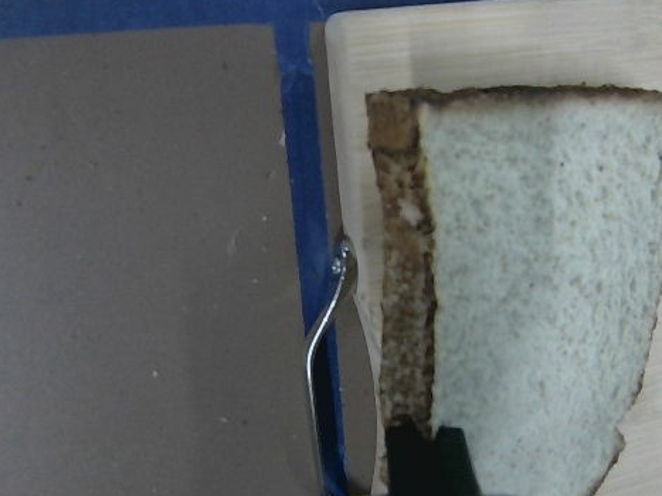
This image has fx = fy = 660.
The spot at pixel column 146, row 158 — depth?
0.177 metres.
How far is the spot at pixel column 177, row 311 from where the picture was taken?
0.192 metres.
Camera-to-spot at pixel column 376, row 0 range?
0.179 metres.
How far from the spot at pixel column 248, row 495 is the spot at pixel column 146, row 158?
0.113 metres.
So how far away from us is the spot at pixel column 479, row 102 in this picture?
0.148 metres.
